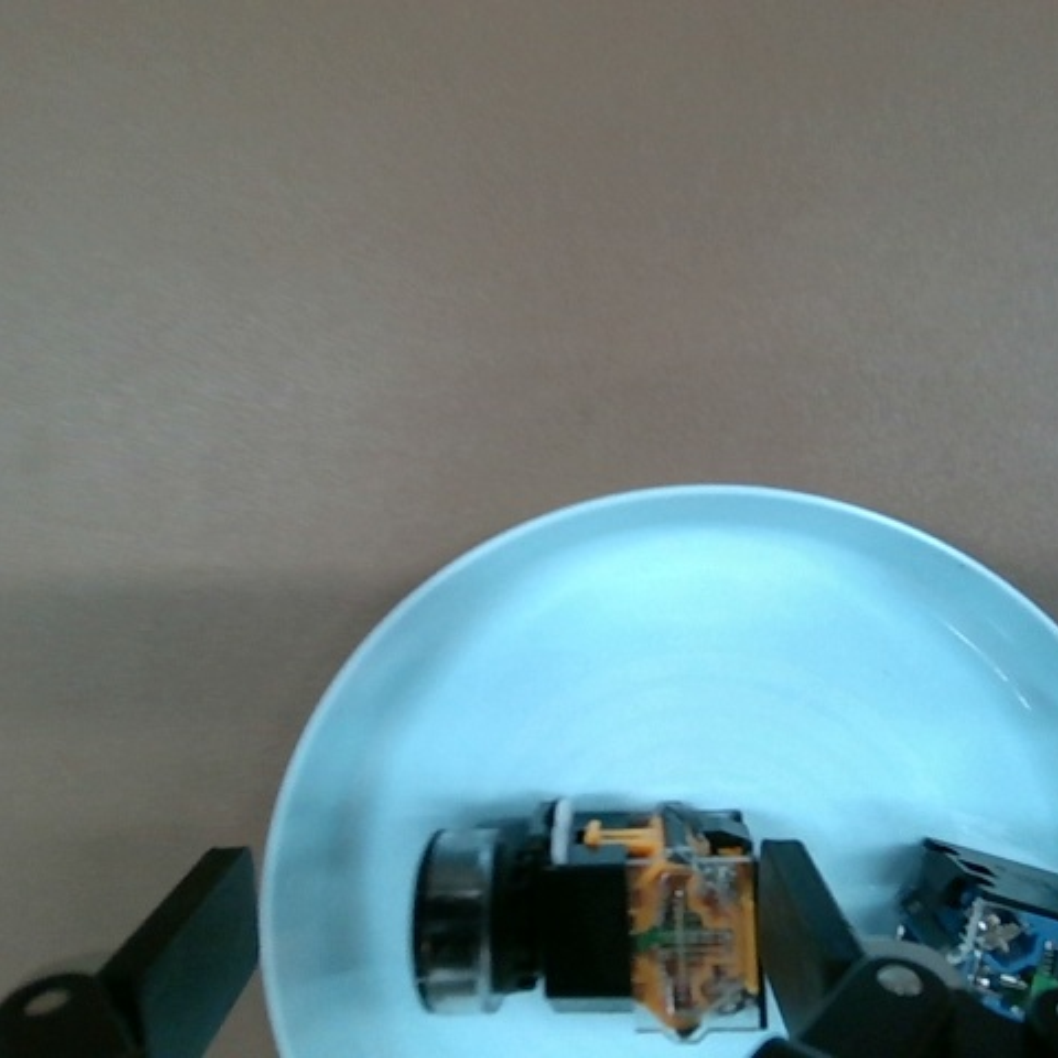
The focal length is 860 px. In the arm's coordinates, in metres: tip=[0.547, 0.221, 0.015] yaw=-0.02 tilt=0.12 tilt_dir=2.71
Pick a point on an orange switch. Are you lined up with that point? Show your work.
Orange switch: pixel (594, 915)
Where the gripper would land: (513, 861)
Error right in the image ≈ 0.016 m
Error up in the image ≈ -0.008 m
Image right, in the arm's axes = (cos(yaw), sin(yaw)) = (cos(-0.02), sin(-0.02)) = (1.000, -0.020)
Image up, in the arm's axes = (-sin(yaw), cos(yaw)) = (0.020, 1.000)
Move = error right * image right + error up * image up = 0.016 * (1.000, -0.020) + (-0.008) * (0.020, 1.000) = (0.016, -0.008) m
New position = tip + move = (0.547, 0.221) + (0.016, -0.008) = (0.563, 0.213) m
Length of the move = sqrt(0.016^2 + (-0.008)^2) = 0.018 m
Lined up (within 0.02 m)? 0.018 < 0.02, so yes
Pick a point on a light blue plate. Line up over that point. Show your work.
Light blue plate: pixel (739, 620)
Where the gripper would land: (513, 861)
Error right in the image ≈ 0.045 m
Error up in the image ≈ 0.044 m
Image right, in the arm's axes = (cos(yaw), sin(yaw)) = (cos(-0.02), sin(-0.02)) = (1.000, -0.020)
Image up, in the arm's axes = (-sin(yaw), cos(yaw)) = (0.020, 1.000)
Move = error right * image right + error up * image up = 0.045 * (1.000, -0.020) + 0.044 * (0.020, 1.000) = (0.046, 0.043) m
New position = tip + move = (0.547, 0.221) + (0.046, 0.043) = (0.593, 0.264) m
Length of the move = sqrt(0.046^2 + 0.043^2) = 0.063 m
Lined up already (within 0.02 m)? 0.063 >= 0.02, so no
